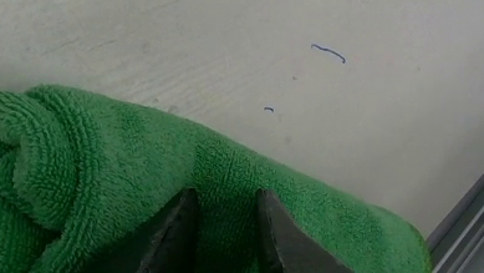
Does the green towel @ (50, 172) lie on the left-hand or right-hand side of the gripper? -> Left.
